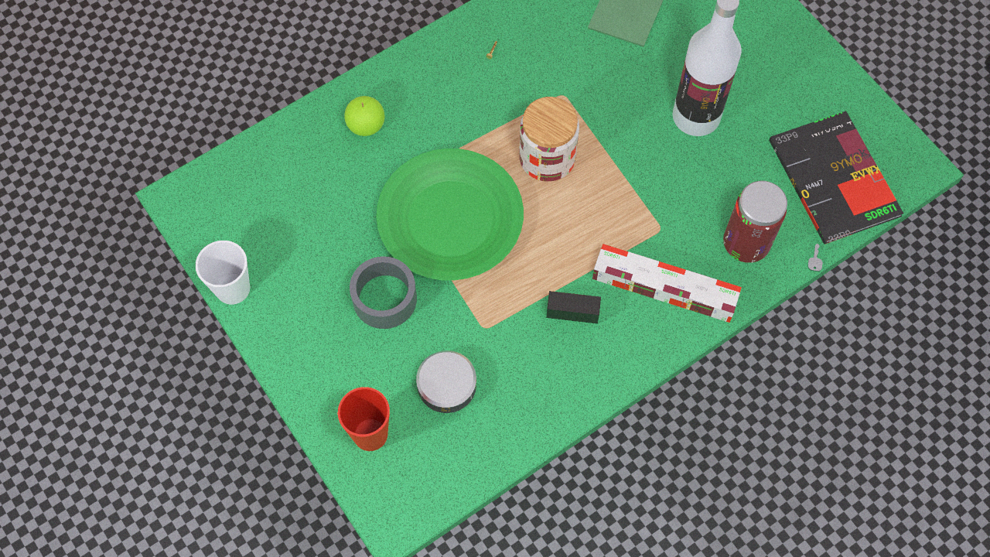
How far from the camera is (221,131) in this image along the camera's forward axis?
3.04m

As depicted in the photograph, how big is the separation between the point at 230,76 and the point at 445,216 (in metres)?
1.31

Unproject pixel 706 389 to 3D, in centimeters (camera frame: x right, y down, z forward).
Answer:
(45.1, 23.7, 278.3)

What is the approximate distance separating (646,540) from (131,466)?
1074 millimetres

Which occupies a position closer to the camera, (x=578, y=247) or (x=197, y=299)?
(x=578, y=247)

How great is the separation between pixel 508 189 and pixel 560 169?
0.276 ft

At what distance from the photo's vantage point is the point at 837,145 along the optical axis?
6.625 ft

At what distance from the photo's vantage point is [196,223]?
1.98 metres

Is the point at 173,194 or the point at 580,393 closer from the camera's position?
the point at 580,393

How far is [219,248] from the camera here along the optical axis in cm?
187.8

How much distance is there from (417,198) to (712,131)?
474 millimetres

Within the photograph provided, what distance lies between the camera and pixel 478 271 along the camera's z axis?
1922 millimetres

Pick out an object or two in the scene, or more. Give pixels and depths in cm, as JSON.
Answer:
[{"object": "cup", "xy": [365, 417], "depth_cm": 184.1}]

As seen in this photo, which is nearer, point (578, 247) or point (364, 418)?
point (364, 418)

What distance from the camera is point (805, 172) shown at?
2001 mm

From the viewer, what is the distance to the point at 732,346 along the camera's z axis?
2822 millimetres

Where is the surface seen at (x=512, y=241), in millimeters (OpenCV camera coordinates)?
(26, -55, 1942)

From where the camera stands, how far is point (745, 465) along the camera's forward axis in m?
2.72
